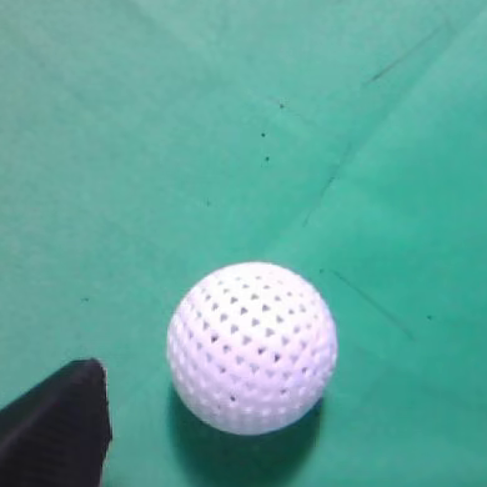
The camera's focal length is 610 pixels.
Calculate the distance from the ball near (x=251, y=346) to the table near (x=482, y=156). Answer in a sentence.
The distance separating the ball and the table is roughly 3.9 in.
